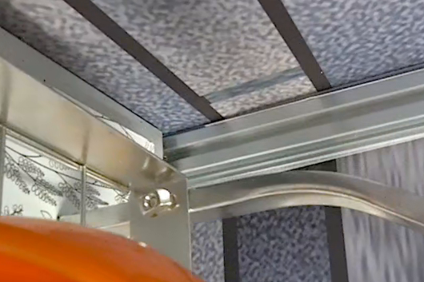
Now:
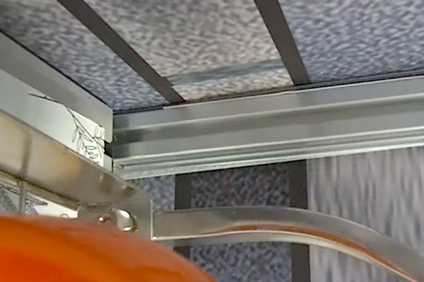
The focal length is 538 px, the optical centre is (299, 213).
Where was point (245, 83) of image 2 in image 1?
[272, 94]
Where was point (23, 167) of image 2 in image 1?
[83, 154]
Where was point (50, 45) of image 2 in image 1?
[104, 77]
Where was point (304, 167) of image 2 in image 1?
[335, 166]
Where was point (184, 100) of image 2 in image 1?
[222, 116]
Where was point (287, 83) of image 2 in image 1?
[310, 89]
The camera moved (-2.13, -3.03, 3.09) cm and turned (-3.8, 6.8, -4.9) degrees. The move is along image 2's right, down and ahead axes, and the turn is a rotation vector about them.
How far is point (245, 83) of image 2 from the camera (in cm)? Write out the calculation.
Match in image 1: (272, 94)
Lens distortion: small, but non-square pixels can throw off triangulation
Estimated depth ≈ 33.7 cm
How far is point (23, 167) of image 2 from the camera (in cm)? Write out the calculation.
Match in image 1: (83, 154)
Lens distortion: small
Without the rotation = (83, 154) rotated by (3.8, -6.8, 4.9) degrees = (10, 91)
Parallax in y = 91 - 167 = -76 px
Pixels from centre = 91 - 213 = -122 px
Depth = (focal length * move down - pixels from centre * move ahead) / parallax = (538 * (-3.03) - (-122) * 3.09) / (-76) = (-1630.14 - (-376.98)) / (-76) = -1253.16 / (-76) = 16.5 cm
